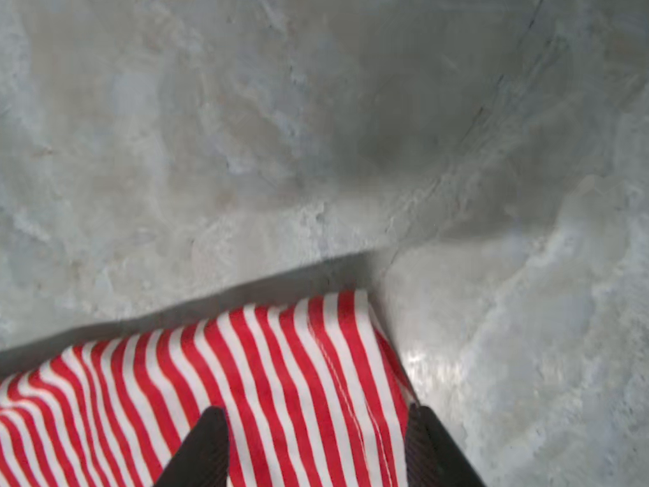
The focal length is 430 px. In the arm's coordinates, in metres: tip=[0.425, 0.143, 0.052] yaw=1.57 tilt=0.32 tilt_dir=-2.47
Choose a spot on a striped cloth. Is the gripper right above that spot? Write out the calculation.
Striped cloth: pixel (2, 476)
Spot straight below the gripper: (331, 343)
Offset right in the image ≈ -0.136 m
Offset up in the image ≈ -0.076 m
Image right, in the arm's axes = (cos(yaw), sin(yaw)) = (cos(1.57), sin(1.57)) = (0.001, 1.000)
Image up, in the arm's axes = (-sin(yaw), cos(yaw)) = (-1.000, 0.001)
Move = offset right × image right + offset up × image up = -0.136 × (0.001, 1.000) + (-0.076) × (-1.000, 0.001) = (0.076, -0.136) m
Target = tip + move = (0.425, 0.143) + (0.076, -0.136) = (0.501, 0.007) m
Distance to move = √(0.076² + (-0.136)²) = 0.156 m
Lined up (within 0.02 m)? 0.156 ≥ 0.02, so no
